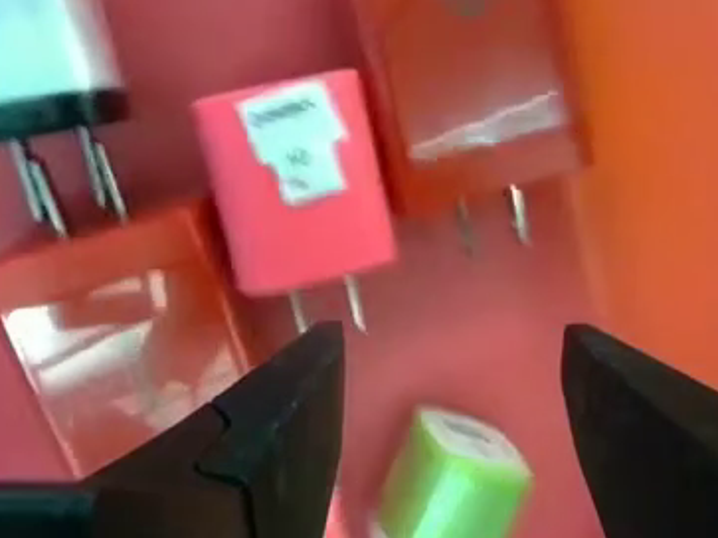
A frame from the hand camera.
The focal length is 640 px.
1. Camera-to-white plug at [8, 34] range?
4.3 inches
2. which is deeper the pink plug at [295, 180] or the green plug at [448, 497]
The green plug
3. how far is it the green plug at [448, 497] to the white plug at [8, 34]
5.0 inches
